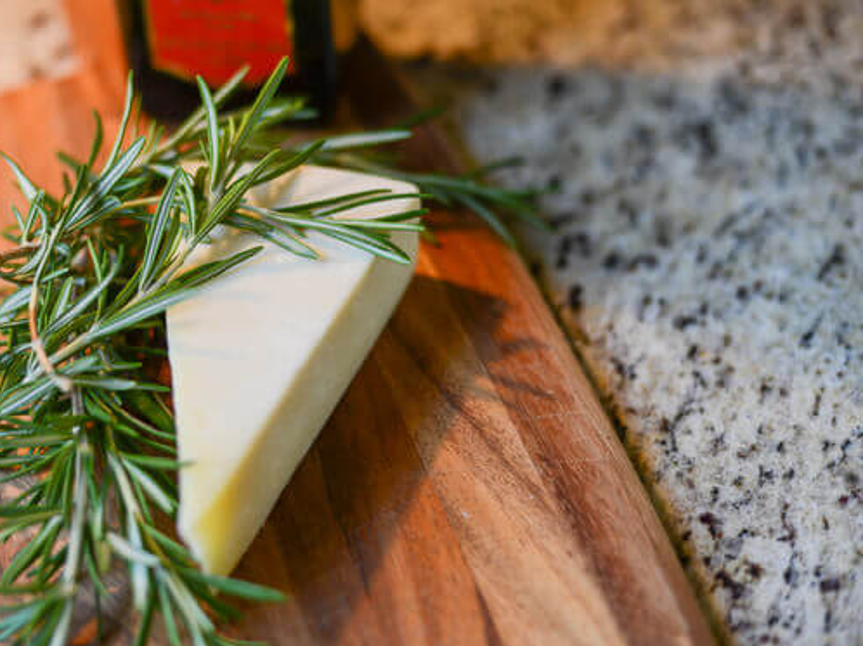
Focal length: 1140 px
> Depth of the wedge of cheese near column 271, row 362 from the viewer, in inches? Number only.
11.4
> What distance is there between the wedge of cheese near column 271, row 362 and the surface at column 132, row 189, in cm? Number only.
7.2
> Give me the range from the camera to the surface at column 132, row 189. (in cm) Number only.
32.3
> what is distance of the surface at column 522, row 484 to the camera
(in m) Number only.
0.300
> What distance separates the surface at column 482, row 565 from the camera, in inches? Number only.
11.2
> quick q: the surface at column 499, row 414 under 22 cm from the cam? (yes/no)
no
